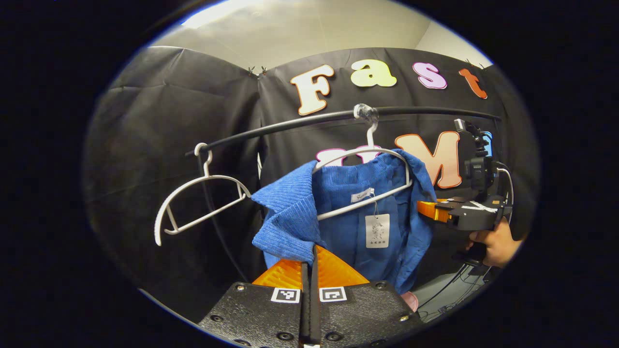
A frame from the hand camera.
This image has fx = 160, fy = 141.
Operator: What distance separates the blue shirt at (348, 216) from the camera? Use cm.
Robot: 25.0 centimetres
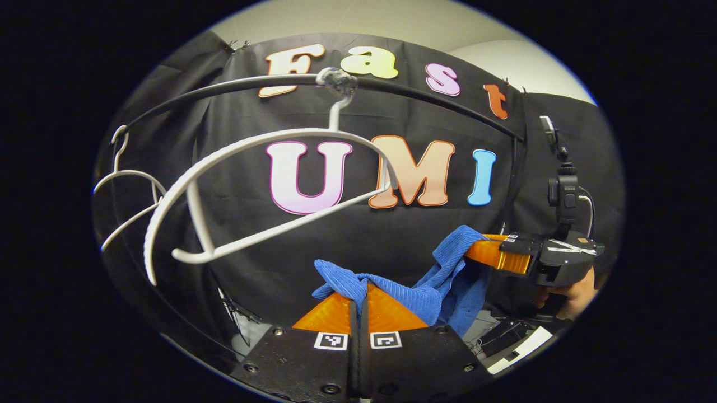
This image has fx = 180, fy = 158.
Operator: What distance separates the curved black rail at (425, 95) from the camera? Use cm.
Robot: 19.3 centimetres
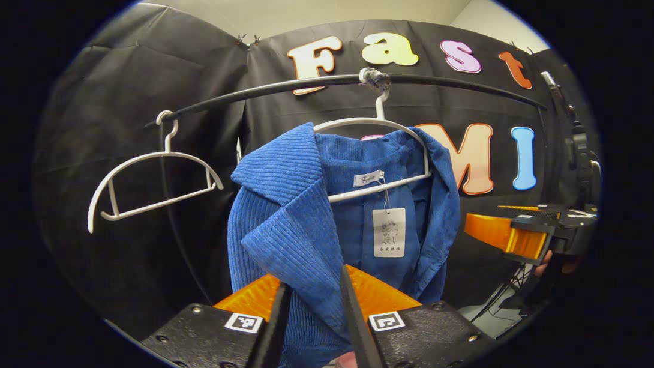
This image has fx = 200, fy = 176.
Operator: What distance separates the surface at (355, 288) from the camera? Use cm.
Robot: 10.1 centimetres
